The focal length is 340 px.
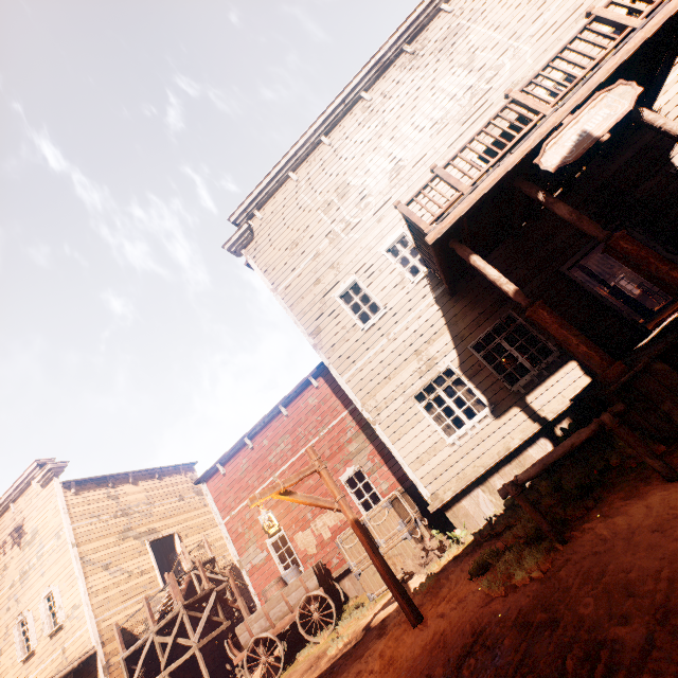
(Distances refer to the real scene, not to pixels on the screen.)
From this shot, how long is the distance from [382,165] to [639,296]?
1553 centimetres

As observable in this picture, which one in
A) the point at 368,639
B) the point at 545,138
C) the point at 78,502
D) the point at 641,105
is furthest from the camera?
the point at 78,502

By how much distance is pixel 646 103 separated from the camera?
7.71m

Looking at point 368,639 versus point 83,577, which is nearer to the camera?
point 368,639

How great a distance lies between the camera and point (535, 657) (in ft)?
9.67

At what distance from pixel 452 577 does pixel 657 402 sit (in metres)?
4.55

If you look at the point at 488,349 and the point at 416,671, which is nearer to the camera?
the point at 416,671

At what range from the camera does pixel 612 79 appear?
20.7 ft

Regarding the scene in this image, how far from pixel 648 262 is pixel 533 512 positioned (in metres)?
4.29

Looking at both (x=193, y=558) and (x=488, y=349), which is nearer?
(x=488, y=349)

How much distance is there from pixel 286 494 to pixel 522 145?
7.57 metres

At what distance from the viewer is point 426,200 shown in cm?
1019

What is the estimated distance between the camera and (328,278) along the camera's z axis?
11016mm

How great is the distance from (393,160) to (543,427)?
894cm

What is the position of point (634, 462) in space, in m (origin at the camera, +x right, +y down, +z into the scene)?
(4.27, 1.79, 4.91)

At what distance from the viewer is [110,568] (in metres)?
15.1

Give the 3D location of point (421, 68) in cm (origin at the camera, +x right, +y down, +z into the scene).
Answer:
(273, -900, 1127)

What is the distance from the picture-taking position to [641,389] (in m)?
5.02

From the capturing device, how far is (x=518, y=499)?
4.62 meters

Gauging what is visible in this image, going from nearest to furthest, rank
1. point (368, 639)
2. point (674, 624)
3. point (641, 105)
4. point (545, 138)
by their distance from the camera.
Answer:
point (674, 624), point (545, 138), point (368, 639), point (641, 105)

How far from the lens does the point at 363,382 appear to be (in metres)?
9.80

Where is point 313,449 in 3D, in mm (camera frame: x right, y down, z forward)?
(-527, 2249, 6887)

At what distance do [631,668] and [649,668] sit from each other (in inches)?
5.6
